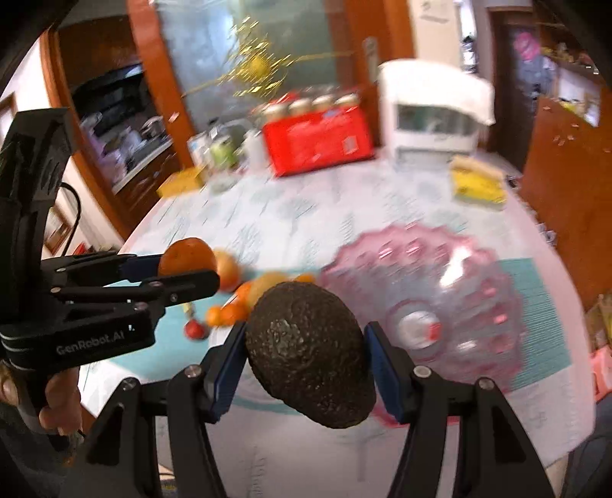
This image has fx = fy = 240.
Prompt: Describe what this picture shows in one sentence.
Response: A black gripper holds a dark, bumpy avocado above a table with a pink scalloped bowl and assorted fruit, while a second black gripper labelled "GenRobot" is visible on the left.

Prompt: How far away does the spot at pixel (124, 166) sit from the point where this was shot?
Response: Looks like 113.7 cm.

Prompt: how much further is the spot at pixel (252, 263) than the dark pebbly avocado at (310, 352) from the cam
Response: Just about 33.3 cm.

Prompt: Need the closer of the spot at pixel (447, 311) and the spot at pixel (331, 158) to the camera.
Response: The nearer one is the spot at pixel (447, 311).

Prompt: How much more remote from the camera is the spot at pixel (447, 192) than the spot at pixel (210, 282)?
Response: Just about 32.4 cm.

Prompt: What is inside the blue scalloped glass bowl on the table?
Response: The scalloped bowl is pink, not blue, and looks empty.

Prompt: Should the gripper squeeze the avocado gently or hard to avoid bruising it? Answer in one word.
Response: Gently

